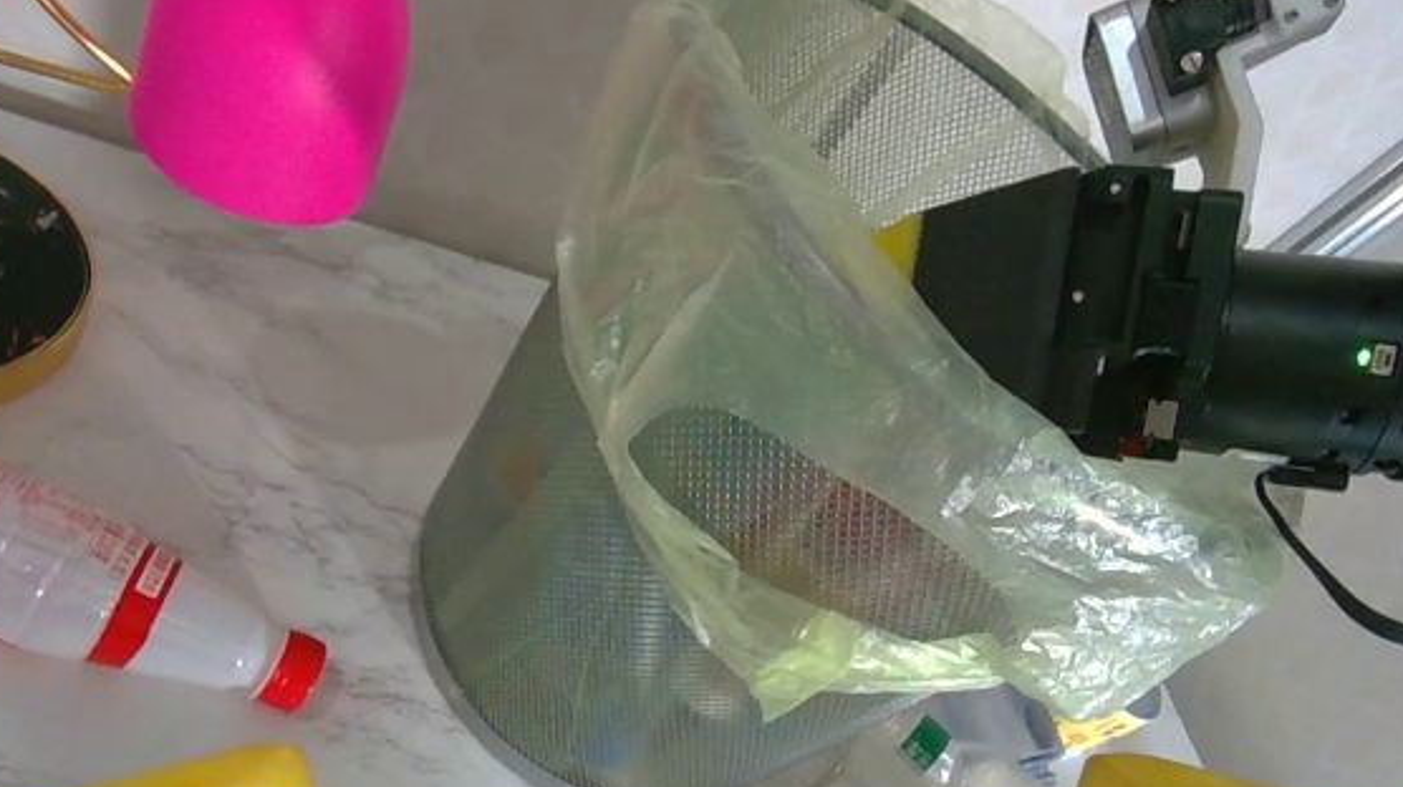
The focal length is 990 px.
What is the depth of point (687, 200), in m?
0.247
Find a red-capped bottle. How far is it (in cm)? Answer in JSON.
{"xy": [59, 576], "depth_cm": 32.6}
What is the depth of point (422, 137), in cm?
56.1
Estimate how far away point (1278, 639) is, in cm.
76.9
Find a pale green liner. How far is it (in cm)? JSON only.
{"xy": [1093, 548], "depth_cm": 23.2}
